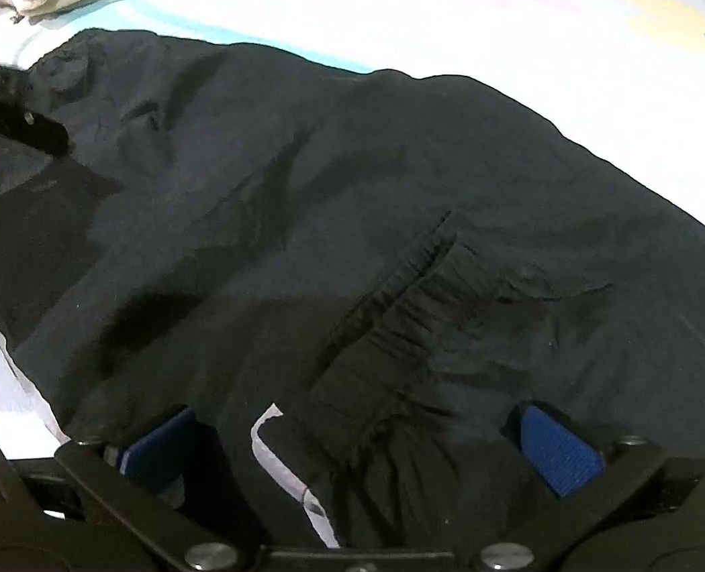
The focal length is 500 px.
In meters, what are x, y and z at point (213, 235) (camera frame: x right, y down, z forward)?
(-0.052, -0.019, 0.183)

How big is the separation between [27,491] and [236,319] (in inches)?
4.15

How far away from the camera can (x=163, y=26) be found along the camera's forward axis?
38.5 centimetres

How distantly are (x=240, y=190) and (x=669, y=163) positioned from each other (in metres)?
0.243

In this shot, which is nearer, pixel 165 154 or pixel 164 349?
pixel 164 349

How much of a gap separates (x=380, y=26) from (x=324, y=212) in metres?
0.254

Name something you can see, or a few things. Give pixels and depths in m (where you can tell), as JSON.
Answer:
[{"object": "pants", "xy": [356, 178], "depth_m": 0.209}, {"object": "gathered elastic band", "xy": [403, 318]}]

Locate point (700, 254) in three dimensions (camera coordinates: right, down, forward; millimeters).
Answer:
(148, -14, 176)

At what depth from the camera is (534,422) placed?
0.383ft

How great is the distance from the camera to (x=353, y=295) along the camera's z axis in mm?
170

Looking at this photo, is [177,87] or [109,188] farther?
[177,87]

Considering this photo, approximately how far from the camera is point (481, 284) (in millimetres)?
173

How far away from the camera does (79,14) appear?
433mm

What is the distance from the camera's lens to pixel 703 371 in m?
0.147

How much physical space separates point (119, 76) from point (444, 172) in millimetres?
201

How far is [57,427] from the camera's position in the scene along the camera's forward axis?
0.141m

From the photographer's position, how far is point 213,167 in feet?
0.688

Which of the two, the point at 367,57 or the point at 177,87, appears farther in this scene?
the point at 367,57
